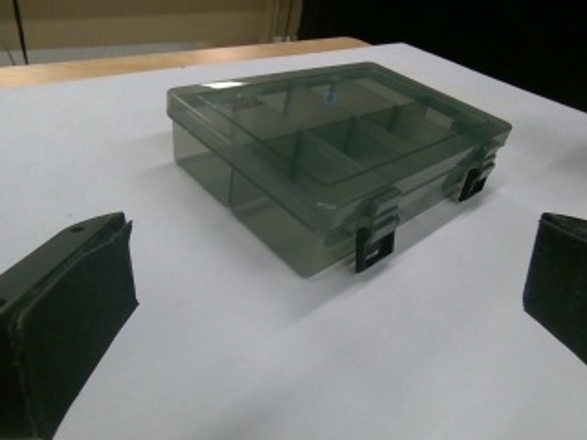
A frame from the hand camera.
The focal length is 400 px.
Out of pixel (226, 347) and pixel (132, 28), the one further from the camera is pixel (132, 28).
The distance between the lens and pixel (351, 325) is 179 mm.
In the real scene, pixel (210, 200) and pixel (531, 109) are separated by 426 mm, point to point.
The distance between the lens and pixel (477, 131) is 269 mm.
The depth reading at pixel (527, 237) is 260 mm.
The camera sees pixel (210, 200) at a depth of 232 mm.
